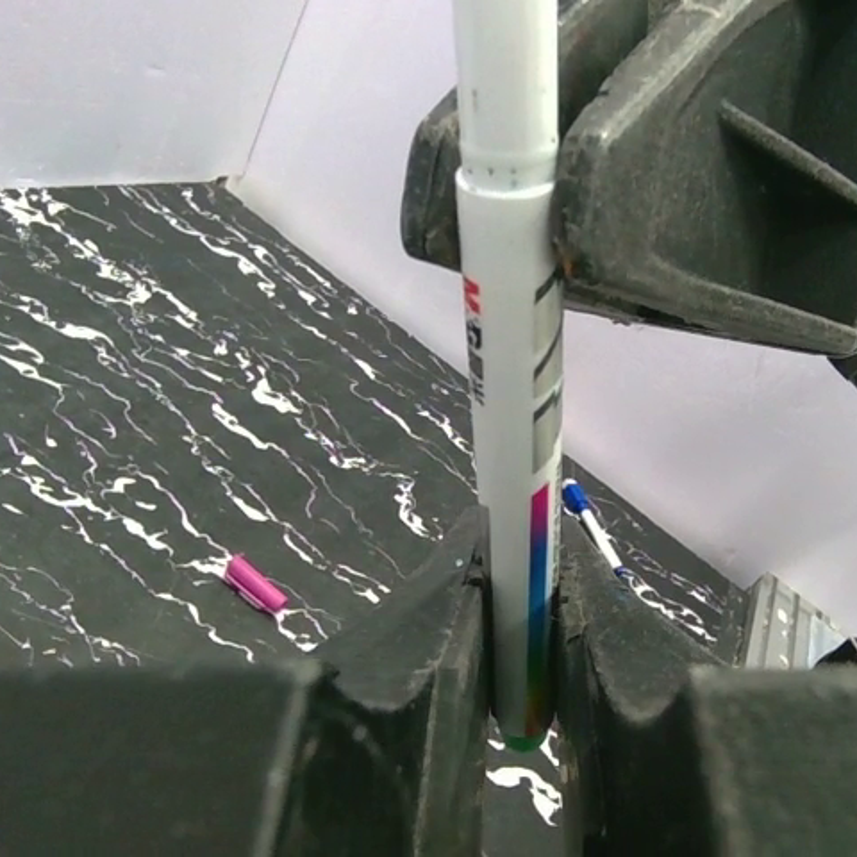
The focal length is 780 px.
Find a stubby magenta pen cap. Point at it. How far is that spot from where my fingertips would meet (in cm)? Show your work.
Where the fingertips would meet: at (521, 527), depth: about 14.9 cm
Stubby magenta pen cap: at (250, 584), depth: about 45.0 cm
Ahead = object depth - fingertip depth = 45.0 - 14.9 = 30.1 cm
Right of the fingertips: about -16.3 cm
Down from the fingertips: about 6.9 cm
Total distance = sqrt(ahead^2 + right^2 + down^2) = sqrt(30.1^2 + (-16.3)^2 + 6.9^2) = 34.9 cm
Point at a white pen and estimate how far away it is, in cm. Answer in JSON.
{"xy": [499, 90], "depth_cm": 6.4}
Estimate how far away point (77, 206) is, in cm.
66.6
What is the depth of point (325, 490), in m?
0.560
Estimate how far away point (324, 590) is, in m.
0.487
